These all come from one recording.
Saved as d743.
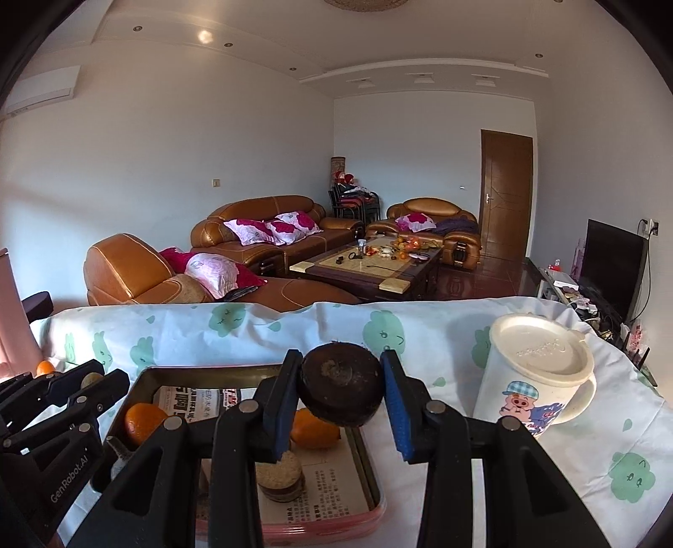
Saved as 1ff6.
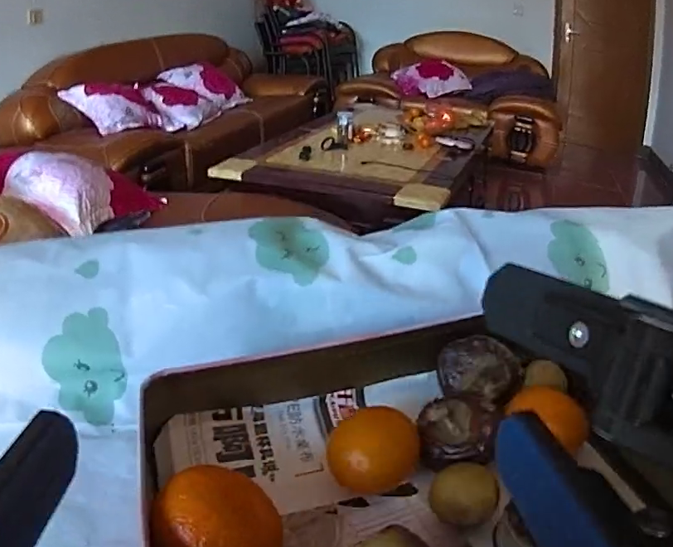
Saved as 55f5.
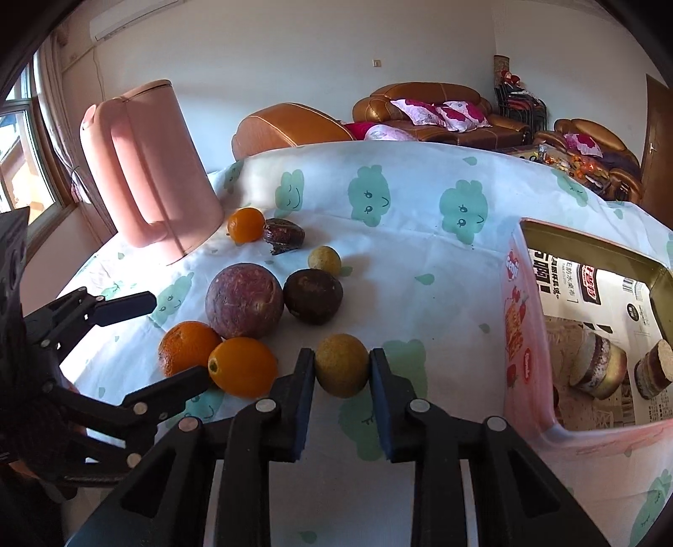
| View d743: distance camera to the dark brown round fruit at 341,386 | 0.1 metres |
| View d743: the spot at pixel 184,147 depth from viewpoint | 2.0 metres |
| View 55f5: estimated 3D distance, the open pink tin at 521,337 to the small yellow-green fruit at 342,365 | 0.1 metres |
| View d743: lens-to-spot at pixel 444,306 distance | 0.3 metres |
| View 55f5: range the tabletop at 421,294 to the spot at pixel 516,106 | 4.1 metres |
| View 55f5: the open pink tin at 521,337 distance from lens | 0.1 metres |
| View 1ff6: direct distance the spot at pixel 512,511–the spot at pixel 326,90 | 3.7 metres |
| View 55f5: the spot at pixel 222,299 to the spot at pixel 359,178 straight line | 0.2 metres |
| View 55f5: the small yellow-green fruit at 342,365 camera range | 0.1 metres |
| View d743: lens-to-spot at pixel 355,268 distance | 1.7 metres |
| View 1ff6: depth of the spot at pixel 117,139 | 2.0 metres |
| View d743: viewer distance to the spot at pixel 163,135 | 1.8 metres |
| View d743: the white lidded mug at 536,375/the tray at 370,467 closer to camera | the white lidded mug |
